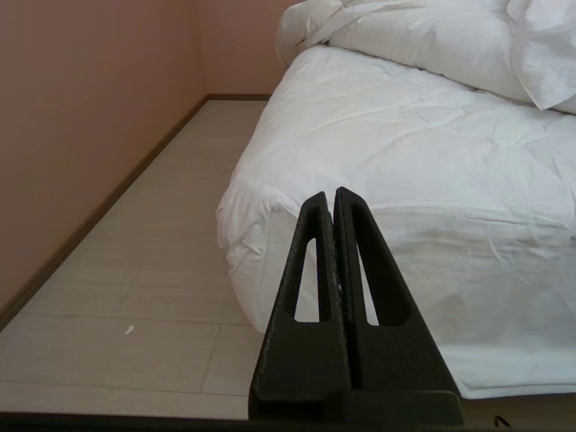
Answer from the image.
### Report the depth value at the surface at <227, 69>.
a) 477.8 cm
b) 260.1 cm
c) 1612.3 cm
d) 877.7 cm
b

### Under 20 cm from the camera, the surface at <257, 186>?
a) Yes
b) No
b

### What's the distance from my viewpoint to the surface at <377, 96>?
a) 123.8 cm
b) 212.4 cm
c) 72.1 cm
c

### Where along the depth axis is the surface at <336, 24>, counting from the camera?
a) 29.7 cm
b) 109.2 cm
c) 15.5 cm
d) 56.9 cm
b

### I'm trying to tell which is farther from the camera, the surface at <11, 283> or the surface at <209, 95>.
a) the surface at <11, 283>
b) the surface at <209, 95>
b

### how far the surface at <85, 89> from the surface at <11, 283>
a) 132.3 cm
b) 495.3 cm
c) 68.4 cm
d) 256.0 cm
c

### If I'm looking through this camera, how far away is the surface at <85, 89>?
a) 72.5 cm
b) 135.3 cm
b

